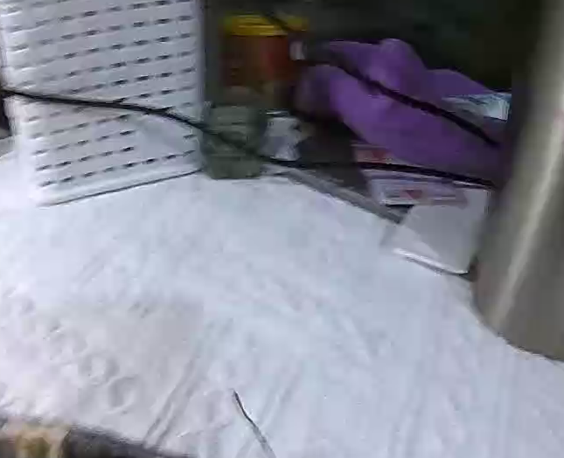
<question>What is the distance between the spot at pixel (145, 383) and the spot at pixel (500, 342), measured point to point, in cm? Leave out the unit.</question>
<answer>13.5</answer>
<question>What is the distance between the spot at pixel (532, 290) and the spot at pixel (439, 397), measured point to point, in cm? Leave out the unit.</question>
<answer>5.3</answer>
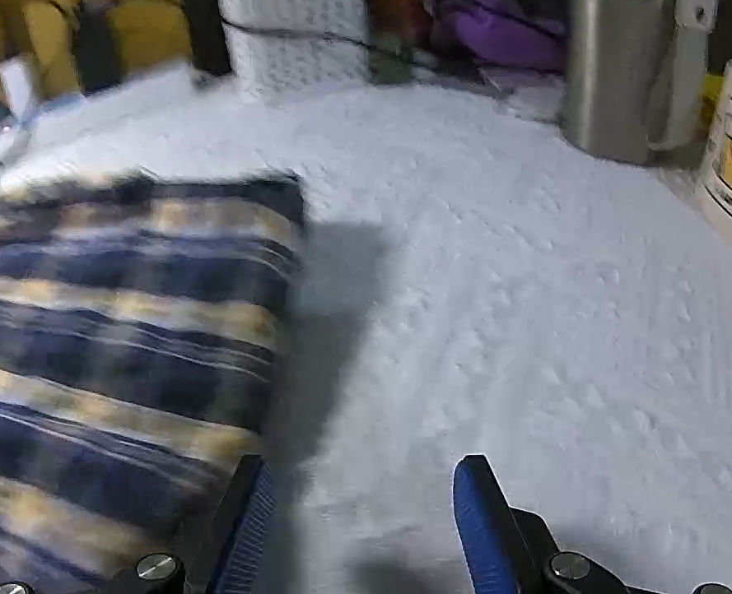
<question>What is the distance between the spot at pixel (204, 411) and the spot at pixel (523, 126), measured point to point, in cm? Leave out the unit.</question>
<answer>25.2</answer>
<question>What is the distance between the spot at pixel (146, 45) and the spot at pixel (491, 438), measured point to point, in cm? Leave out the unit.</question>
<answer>42.9</answer>
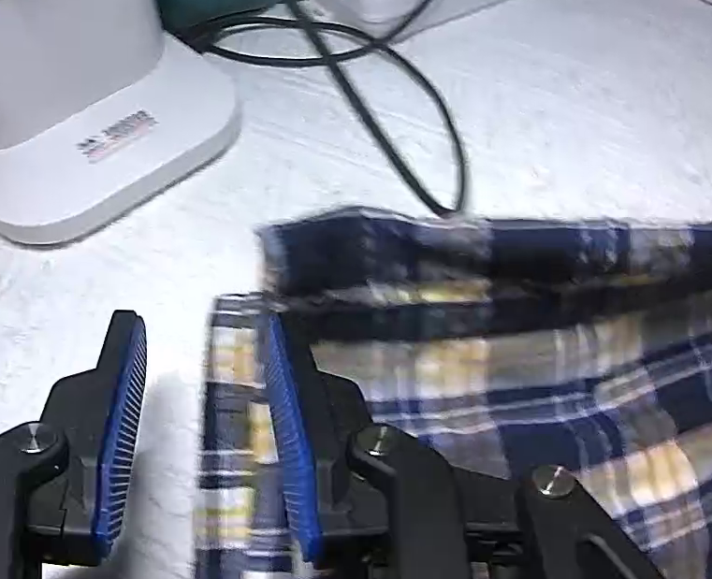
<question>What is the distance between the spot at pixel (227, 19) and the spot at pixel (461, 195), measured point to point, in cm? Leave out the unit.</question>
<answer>13.2</answer>
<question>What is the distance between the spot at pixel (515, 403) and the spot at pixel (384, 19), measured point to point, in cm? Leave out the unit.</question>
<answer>16.4</answer>
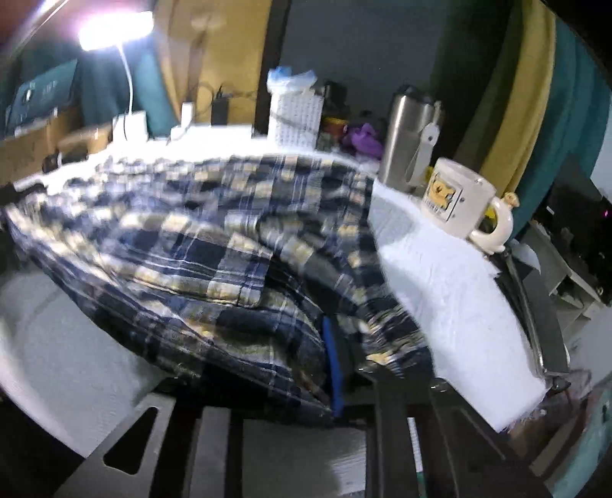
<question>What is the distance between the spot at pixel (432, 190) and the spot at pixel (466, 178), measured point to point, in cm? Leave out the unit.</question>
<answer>5.8</answer>
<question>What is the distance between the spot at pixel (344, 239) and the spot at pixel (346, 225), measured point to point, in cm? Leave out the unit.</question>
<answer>1.8</answer>
